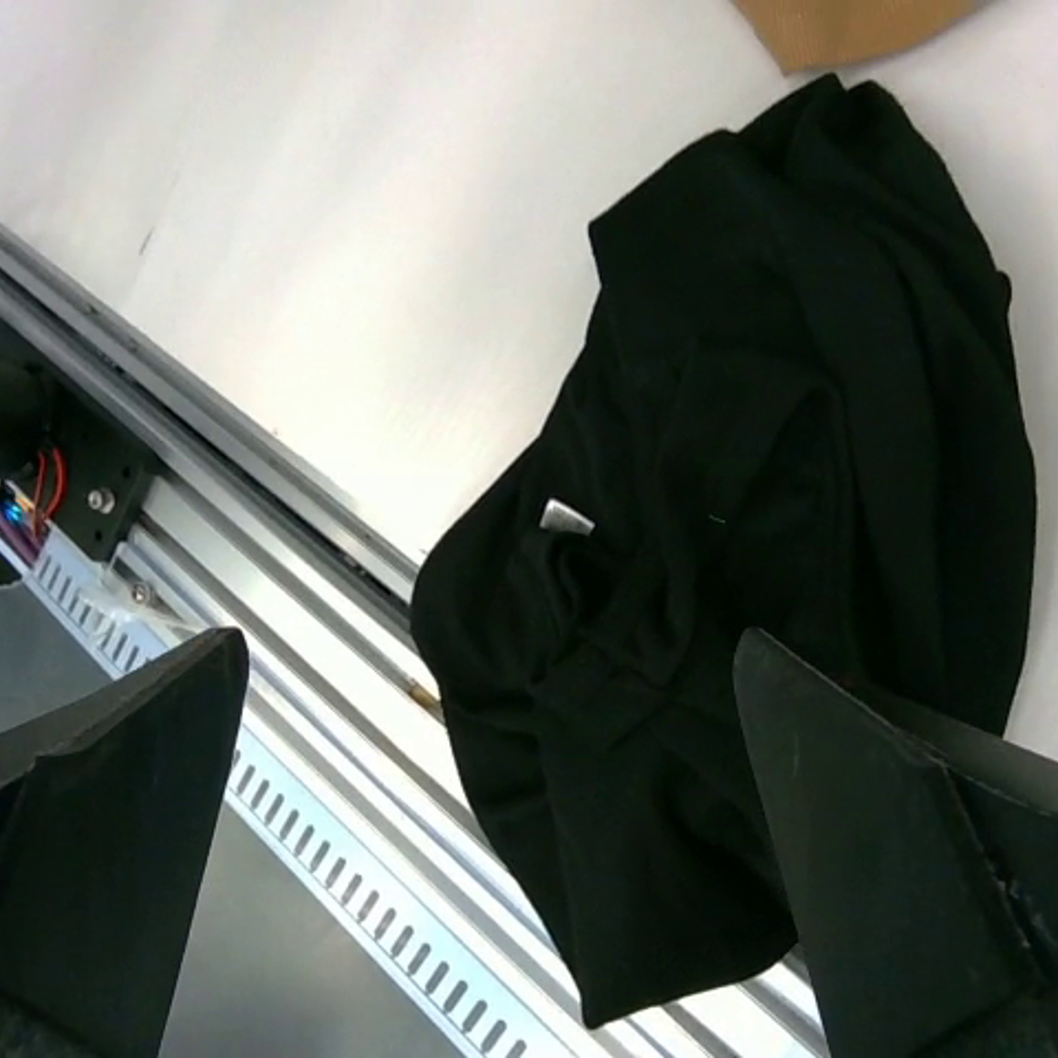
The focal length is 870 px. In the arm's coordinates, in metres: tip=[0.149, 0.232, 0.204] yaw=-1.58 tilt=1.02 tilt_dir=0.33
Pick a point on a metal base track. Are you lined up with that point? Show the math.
Metal base track: pixel (344, 781)
Where the gripper would land if lowered straight down: (689, 624)
Error right in the image ≈ -0.182 m
Error up in the image ≈ -0.077 m
Image right, in the arm's axes = (cos(yaw), sin(yaw)) = (cos(-1.58), sin(-1.58)) = (-0.009, -1.000)
Image up, in the arm's axes = (-sin(yaw), cos(yaw)) = (1.000, -0.009)
Move = error right × image right + error up × image up = -0.182 × (-0.009, -1.000) + (-0.077) × (1.000, -0.009) = (-0.075, 0.183) m
Goal = tip + move = (0.149, 0.232) + (-0.075, 0.183) = (0.074, 0.415) m
Length of the move = √((-0.075)² + 0.183²) = 0.198 m
Lined up (within 0.02 m)? 0.198 ≥ 0.02, so no
